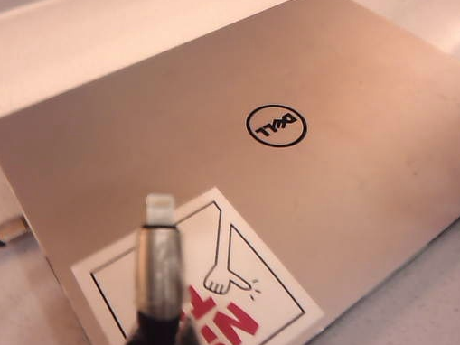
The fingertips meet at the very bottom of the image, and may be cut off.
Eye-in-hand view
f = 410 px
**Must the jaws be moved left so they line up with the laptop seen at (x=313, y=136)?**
no

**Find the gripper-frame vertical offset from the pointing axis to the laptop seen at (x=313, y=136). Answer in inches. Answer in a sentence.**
In the gripper's own frame, the vertical correction needed to align with the laptop seen at (x=313, y=136) is 1.2 inches down.

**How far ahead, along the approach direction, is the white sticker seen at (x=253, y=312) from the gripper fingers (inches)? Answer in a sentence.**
The remaining forward travel before the fingers are even with the white sticker seen at (x=253, y=312) is 2.9 inches.

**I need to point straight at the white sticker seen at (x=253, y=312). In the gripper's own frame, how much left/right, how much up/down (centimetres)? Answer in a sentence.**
To line the gripper up with the white sticker seen at (x=253, y=312) in its own frame, it should move 3.1 centimetres right and 7.5 centimetres down.

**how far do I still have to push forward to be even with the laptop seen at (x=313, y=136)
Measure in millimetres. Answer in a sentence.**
Ignoring sideways offset, the laptop seen at (x=313, y=136) is ahead of the fingertips along the gripper's pointing direction by 179 millimetres.

